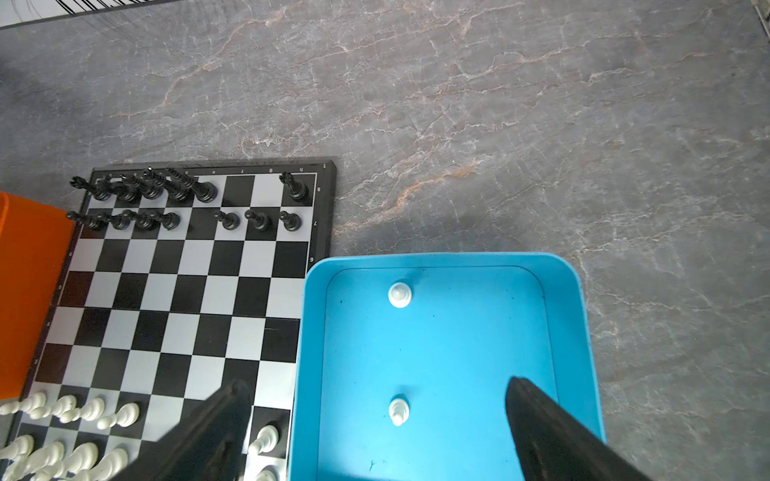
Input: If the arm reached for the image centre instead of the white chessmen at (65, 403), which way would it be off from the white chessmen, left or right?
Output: right
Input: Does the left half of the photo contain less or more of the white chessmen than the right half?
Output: more
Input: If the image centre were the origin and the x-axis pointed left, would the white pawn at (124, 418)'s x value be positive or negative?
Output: positive
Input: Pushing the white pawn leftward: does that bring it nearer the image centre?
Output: no
